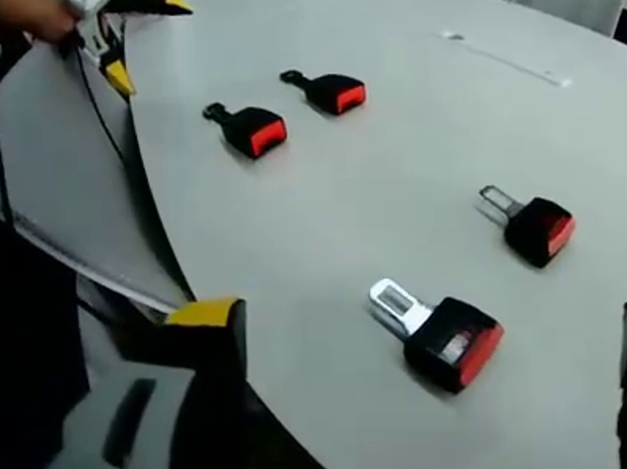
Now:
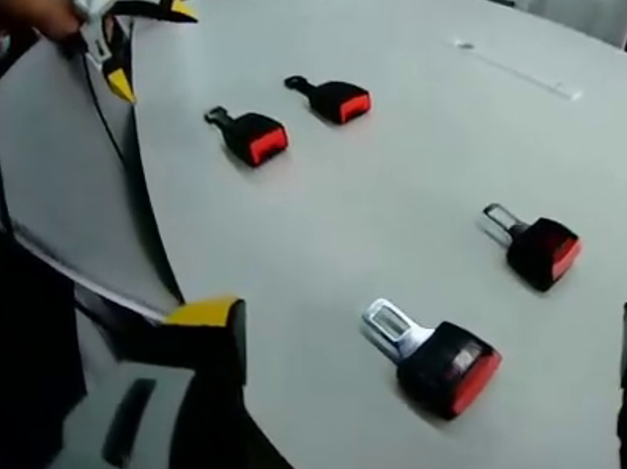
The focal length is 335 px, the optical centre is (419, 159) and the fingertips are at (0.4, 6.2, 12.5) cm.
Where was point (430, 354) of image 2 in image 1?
[435, 329]
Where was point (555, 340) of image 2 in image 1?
[554, 314]
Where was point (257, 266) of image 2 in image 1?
[258, 256]
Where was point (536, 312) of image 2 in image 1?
[534, 287]
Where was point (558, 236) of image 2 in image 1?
[553, 215]
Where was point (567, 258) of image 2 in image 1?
[562, 236]
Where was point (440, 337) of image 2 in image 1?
[444, 312]
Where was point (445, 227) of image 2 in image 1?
[441, 211]
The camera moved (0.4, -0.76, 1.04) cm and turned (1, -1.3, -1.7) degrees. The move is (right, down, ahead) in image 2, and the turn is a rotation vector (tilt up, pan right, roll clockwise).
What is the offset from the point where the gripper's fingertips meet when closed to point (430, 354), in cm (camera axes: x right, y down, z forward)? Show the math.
Match in image 1: (435, 329)
Lens distortion: too large to triangulate
Depth by eye: about 16.5 cm
Right of the camera: about 0.6 cm
Down from the camera: about 10.9 cm
From the fingertips = (right, down, depth) - fingertips = (0.6, 10.9, 16.5) - (0.4, 6.2, 12.5) = (0.2, 4.7, 4.0) cm
If I closed now, would that point be between the fingertips? no
